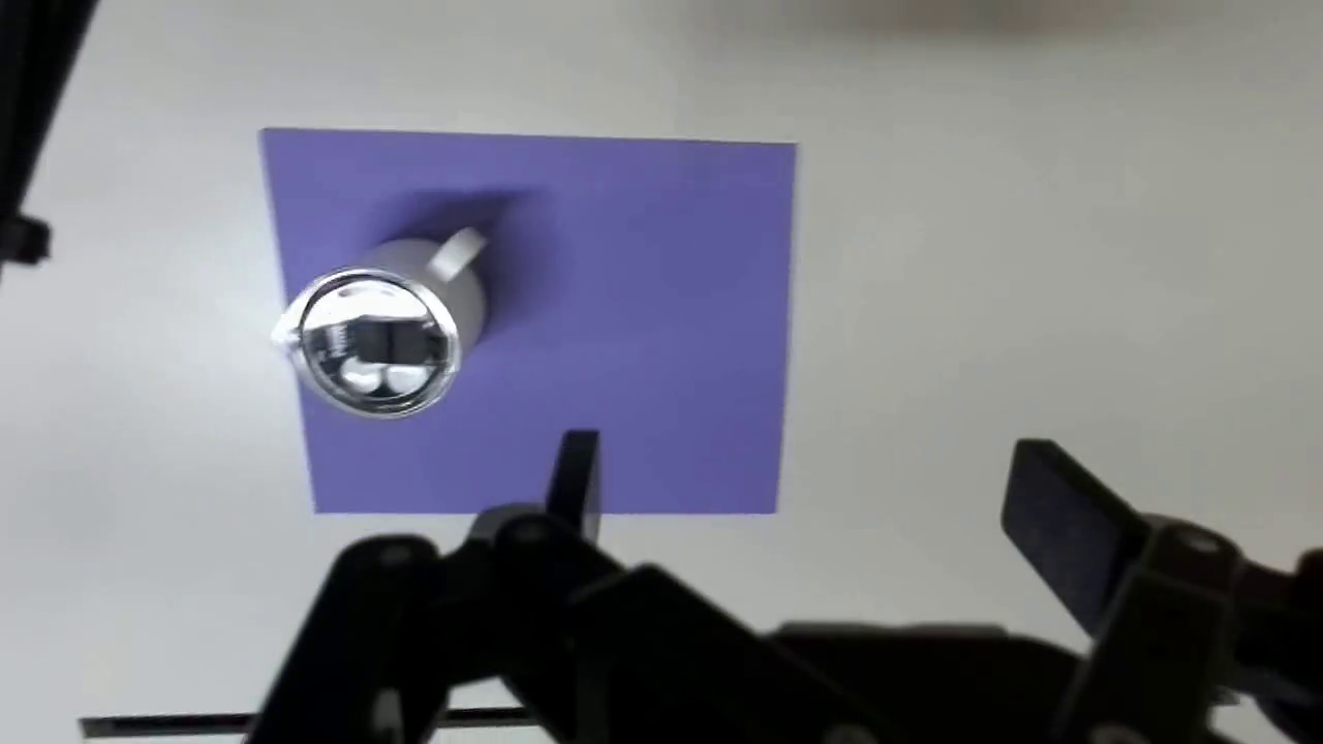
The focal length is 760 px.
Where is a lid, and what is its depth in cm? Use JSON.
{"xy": [369, 339], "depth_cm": 40.6}
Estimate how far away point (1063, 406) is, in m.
0.549
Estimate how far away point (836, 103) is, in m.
0.471
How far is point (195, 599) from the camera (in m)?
0.552
